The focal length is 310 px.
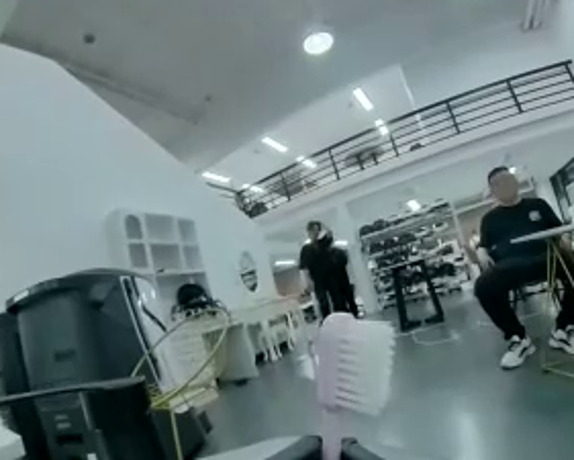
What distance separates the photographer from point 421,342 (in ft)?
7.845

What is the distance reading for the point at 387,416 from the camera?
4.004 ft

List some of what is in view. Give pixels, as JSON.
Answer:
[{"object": "pink toothbrush", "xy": [350, 364]}]

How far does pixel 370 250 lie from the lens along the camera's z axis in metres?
5.594

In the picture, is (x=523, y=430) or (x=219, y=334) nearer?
(x=523, y=430)

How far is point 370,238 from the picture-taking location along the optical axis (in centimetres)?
552.7

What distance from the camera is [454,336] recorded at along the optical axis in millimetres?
2230

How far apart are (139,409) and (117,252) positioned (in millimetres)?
2851

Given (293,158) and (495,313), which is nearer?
(495,313)

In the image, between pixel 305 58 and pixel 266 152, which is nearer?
pixel 305 58

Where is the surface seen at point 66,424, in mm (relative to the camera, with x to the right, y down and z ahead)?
(-957, 757, 1022)

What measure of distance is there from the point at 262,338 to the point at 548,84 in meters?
6.254

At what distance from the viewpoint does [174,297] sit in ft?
9.771

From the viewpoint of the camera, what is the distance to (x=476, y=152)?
15.526ft

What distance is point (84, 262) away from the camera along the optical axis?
2.401 m

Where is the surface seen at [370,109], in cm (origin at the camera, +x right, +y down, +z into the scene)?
(169.3, -258.3, 626.8)

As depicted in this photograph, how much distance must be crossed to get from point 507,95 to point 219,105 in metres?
5.884

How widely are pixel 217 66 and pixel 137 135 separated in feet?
10.619
